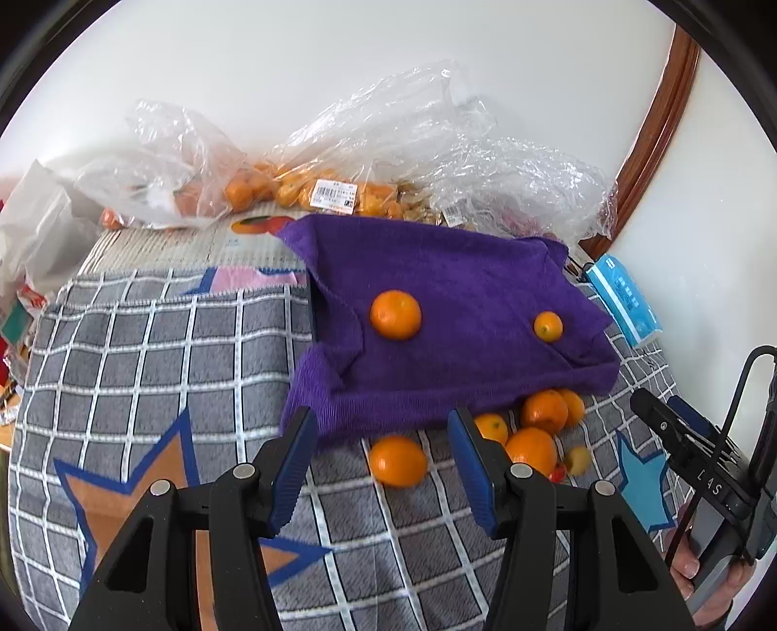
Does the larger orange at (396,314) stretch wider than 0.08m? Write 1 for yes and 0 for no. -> 0
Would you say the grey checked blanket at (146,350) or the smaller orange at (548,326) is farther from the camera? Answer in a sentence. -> Between the grey checked blanket at (146,350) and the smaller orange at (548,326), the one lying at greater depth is the smaller orange.
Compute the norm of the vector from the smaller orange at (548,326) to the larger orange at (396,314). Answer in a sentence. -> Between the smaller orange at (548,326) and the larger orange at (396,314), the distance is 0.171m.
